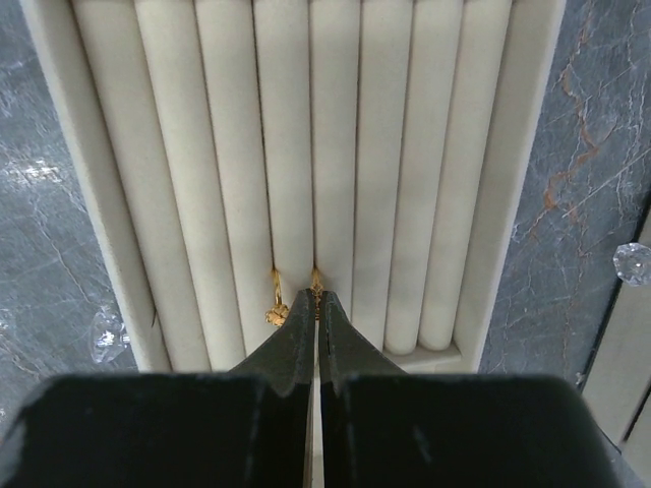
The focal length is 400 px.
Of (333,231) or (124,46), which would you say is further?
(333,231)

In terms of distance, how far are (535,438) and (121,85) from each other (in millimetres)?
123

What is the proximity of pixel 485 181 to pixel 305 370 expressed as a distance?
0.10m

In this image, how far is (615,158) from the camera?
166mm

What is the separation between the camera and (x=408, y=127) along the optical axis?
129 millimetres

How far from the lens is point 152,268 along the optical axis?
0.451 ft

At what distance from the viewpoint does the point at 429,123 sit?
0.13 metres

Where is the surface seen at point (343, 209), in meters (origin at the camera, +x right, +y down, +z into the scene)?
(0.007, -0.012, 0.138)

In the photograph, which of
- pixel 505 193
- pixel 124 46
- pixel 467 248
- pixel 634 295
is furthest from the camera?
pixel 634 295

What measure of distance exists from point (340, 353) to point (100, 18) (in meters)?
0.10

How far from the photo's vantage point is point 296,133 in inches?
4.82

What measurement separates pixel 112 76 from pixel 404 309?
0.13 m

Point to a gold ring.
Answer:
(316,277)

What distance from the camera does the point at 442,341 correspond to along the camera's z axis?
17.6cm

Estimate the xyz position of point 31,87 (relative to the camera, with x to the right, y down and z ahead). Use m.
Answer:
(-0.087, -0.047, 0.117)

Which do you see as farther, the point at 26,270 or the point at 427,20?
the point at 26,270

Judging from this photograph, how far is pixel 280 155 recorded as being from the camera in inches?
4.91

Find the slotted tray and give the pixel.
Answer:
[448,153]

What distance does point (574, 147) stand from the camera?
16.0 cm
